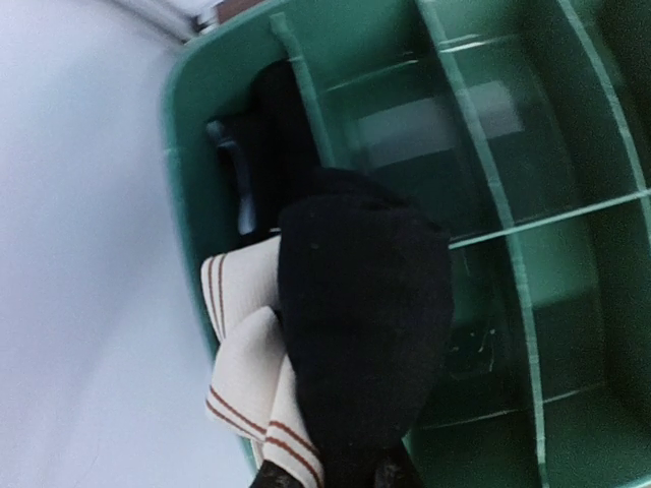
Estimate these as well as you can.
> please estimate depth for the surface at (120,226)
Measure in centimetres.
19.1 cm or so.
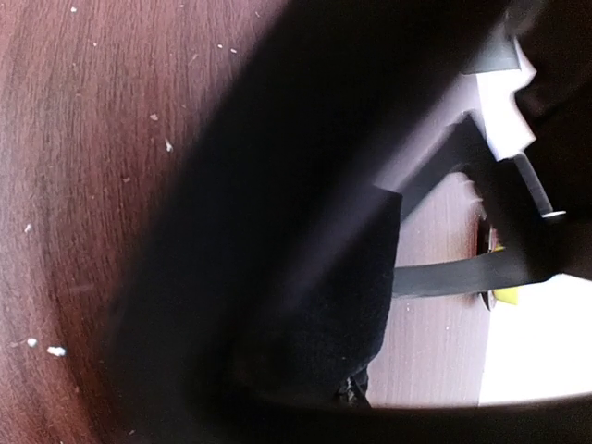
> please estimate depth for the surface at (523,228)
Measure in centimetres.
8.6 cm or so.
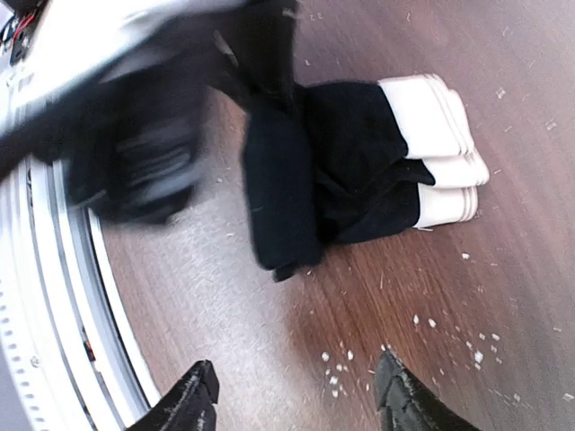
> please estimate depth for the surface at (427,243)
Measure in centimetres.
15.5 cm or so.
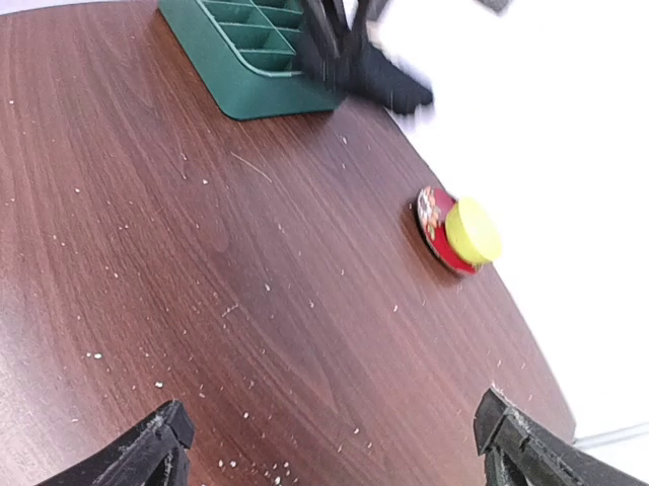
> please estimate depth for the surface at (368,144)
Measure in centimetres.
52.2 cm or so.
